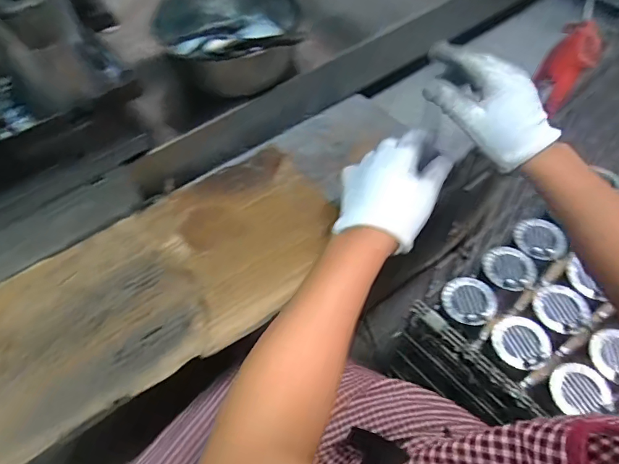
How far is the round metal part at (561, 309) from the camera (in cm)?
76.6
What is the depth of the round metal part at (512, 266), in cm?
81.3
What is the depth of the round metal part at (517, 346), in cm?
73.8
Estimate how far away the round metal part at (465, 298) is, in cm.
79.0
